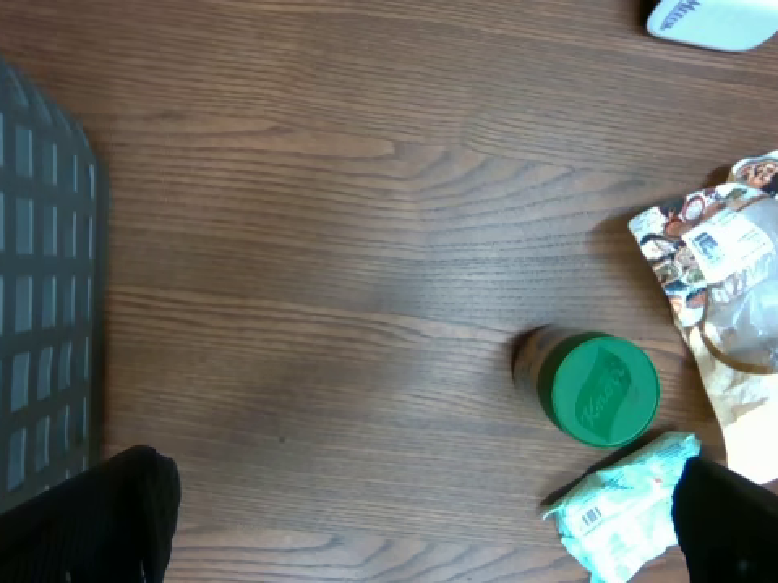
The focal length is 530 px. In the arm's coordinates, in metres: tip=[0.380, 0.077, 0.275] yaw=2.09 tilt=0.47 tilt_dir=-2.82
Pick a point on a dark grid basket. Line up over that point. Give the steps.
Dark grid basket: pixel (4, 183)
Where the gripper would land: (382, 341)
Offset right in the picture ≈ -0.164 m
Offset up in the picture ≈ 0.079 m
Picture right, in the arm's axes = (cos(yaw), sin(yaw)) = (cos(2.09), sin(2.09)) = (-0.496, 0.868)
Picture up, in the arm's axes = (-sin(yaw), cos(yaw)) = (-0.868, -0.496)
Move = offset right × picture right + offset up × picture up = -0.164 × (-0.496, 0.868) + 0.079 × (-0.868, -0.496) = (0.013, -0.182) m
Target = tip + move = (0.380, 0.077) + (0.013, -0.182) = (0.393, -0.105) m
Length of the move = √(0.013² + (-0.182)²) = 0.182 m
Lined up already (within 0.02 m)? 0.182 ≥ 0.02, so no
